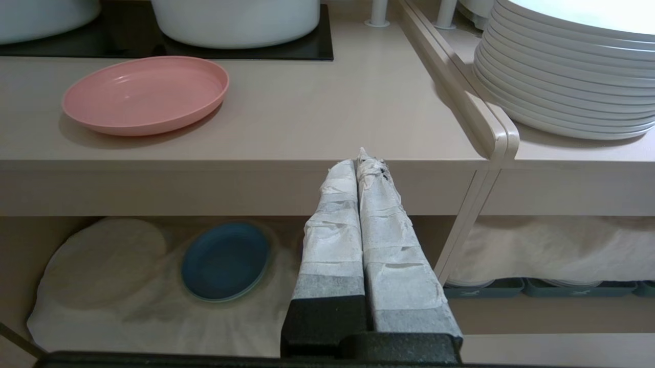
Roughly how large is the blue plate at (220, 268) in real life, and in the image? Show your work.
Real size ~ 19.0 cm
Opposite edges: (200, 299), (250, 224)
Size in pixels = sqrt((250 - 200)**2 + (299 - 224)**2) = 90 px
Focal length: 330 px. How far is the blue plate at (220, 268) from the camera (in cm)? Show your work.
Distance from the camera = focal length * real size / size in pixels = 330 * 19.0 / 90 = 69.7 cm
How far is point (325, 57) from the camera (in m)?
0.54
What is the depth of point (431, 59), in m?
0.53
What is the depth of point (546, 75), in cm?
35.9
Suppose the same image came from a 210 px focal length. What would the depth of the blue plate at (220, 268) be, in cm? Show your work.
Distance from the camera = focal length * real size / size in pixels = 210 * 19.0 / 90 = 44.3 cm
